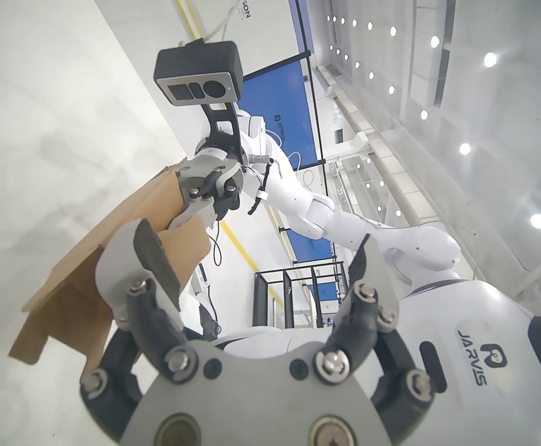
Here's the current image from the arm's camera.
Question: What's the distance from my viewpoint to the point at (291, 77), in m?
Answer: It's about 2.465 m away.

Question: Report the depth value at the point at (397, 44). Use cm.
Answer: About 386.9 cm from the camera.

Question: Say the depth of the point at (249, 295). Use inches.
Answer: The depth is 93.3 in.

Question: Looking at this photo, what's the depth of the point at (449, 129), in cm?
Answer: About 345.4 cm from the camera.

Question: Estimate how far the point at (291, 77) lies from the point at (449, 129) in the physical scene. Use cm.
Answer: Somewhere around 323.6 cm.

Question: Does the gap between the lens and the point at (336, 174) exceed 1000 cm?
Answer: no

